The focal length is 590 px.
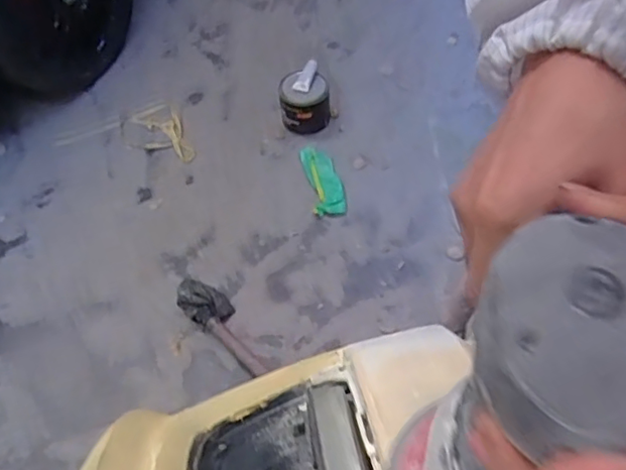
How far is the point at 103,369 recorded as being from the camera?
149.5 centimetres

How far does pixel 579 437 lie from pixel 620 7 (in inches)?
7.46

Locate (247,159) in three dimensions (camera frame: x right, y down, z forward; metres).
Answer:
(-0.202, -0.232, 1.829)

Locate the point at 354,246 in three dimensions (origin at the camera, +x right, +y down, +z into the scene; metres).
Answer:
(0.113, 0.032, 1.614)

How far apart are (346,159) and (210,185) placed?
1.361ft

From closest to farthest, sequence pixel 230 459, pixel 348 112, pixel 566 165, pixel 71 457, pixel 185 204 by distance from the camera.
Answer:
1. pixel 566 165
2. pixel 230 459
3. pixel 71 457
4. pixel 185 204
5. pixel 348 112

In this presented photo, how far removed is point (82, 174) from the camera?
71.73 inches

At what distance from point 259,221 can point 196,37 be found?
89.3 centimetres

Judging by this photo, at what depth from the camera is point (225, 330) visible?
4.783 ft

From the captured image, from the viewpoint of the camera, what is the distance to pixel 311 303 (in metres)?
1.53

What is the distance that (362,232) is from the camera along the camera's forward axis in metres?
1.64

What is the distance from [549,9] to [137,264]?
149.2 centimetres

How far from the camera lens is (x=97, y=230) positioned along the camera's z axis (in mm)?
1691

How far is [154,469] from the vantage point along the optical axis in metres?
0.42

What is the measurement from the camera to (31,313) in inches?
60.71

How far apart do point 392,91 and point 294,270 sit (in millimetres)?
747

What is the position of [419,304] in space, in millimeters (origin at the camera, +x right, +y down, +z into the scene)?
(281, 181, 1552)

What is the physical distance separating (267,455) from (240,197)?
1331 mm

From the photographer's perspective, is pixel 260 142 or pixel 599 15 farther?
pixel 260 142

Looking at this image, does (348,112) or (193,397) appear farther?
(348,112)

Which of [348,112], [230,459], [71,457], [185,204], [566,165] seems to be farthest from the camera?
[348,112]

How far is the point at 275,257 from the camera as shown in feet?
5.32

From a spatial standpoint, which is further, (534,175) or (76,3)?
(76,3)
